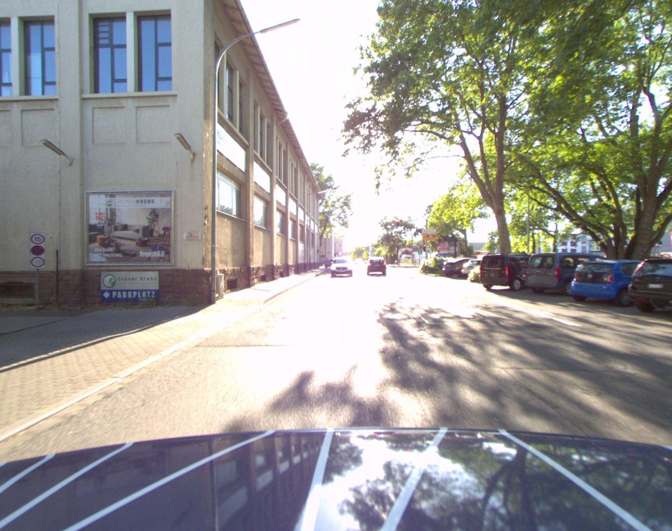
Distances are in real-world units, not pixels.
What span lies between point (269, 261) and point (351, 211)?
5363 centimetres

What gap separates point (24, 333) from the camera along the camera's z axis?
26.6 ft

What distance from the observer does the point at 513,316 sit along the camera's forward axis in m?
9.57

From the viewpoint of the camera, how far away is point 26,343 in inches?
287

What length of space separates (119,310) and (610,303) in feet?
54.6

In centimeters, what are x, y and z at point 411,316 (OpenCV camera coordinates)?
(212, 143, 954)

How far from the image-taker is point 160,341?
7171 mm

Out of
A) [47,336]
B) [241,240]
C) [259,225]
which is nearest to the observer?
[47,336]

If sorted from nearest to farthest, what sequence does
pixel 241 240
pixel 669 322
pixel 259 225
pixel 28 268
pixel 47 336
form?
1. pixel 47 336
2. pixel 669 322
3. pixel 28 268
4. pixel 241 240
5. pixel 259 225

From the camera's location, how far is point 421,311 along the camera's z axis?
413 inches

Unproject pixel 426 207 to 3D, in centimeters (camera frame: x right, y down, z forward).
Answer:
(1925, -1257, 7253)

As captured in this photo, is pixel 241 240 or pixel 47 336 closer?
pixel 47 336

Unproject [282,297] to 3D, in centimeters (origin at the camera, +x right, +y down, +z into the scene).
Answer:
(-241, 137, 1470)

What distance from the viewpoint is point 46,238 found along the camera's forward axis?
11.1m

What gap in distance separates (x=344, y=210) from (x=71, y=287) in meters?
61.7

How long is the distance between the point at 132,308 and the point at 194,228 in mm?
3414

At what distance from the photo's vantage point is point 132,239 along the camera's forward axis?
10915 mm

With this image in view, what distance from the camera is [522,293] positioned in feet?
50.4

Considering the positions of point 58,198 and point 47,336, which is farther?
point 58,198

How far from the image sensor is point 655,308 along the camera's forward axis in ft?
30.7

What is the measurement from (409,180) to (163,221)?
21.9 meters

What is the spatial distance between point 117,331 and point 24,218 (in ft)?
22.1

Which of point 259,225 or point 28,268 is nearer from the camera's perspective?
point 28,268
